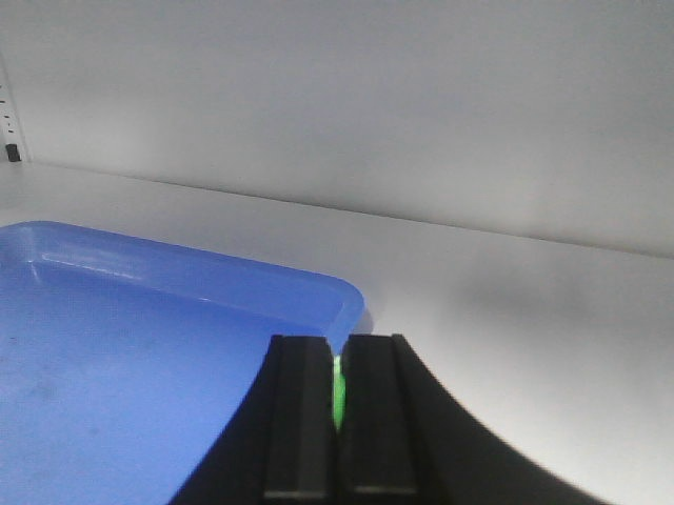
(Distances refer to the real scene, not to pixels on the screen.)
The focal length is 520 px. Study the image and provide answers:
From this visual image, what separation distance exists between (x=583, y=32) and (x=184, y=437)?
0.395m

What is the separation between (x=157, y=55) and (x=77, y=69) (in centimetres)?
12.0

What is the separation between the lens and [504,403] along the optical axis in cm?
29.1

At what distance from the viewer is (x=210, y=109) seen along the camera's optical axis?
563 mm

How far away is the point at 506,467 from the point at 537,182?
0.429 metres

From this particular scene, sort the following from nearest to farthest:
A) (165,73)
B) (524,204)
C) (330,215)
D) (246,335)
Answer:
(246,335) → (524,204) → (330,215) → (165,73)

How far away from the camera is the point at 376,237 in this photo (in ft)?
1.569

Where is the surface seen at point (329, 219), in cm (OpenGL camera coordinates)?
(-0.7, 1.6, -51.5)

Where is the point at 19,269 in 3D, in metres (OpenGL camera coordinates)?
(-0.256, -0.027, -0.425)

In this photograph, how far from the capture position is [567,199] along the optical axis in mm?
456

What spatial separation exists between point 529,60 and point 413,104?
102 millimetres

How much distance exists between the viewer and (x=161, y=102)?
0.583 metres

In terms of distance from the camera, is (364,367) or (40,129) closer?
(364,367)

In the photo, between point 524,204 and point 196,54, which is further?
point 196,54

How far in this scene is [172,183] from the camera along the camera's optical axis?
2.037 feet

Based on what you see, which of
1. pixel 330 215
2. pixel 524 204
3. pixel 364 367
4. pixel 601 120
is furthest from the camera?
pixel 330 215

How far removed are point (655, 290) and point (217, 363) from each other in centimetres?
31.9

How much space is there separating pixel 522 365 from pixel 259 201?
33.1 cm

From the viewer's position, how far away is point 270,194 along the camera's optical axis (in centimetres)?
57.6

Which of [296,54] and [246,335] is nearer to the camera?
[246,335]

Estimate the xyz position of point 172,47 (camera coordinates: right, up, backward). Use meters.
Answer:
(-0.172, 0.197, -0.550)

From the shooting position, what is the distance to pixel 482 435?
76 mm

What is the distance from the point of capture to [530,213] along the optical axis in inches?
18.63
